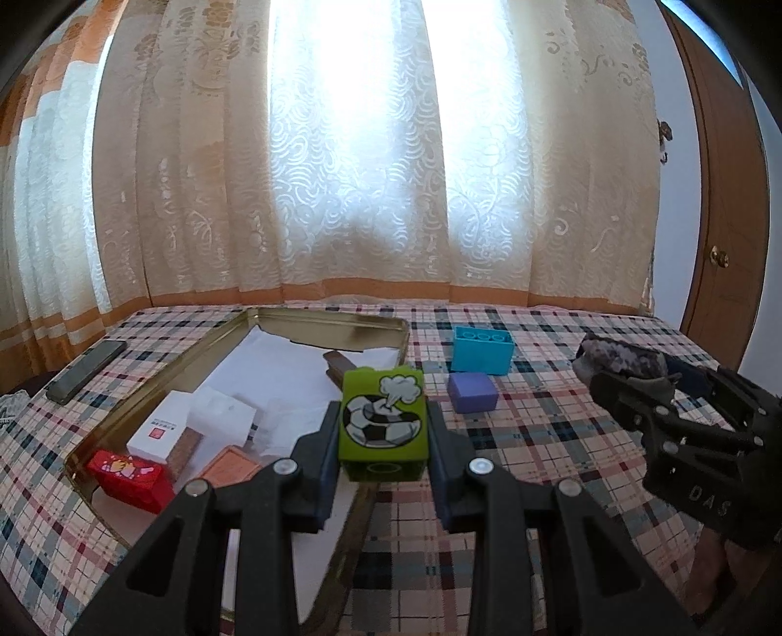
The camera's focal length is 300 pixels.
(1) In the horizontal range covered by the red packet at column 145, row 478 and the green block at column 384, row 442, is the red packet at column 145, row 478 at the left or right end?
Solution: left
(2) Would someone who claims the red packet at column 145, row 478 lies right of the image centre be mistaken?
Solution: yes
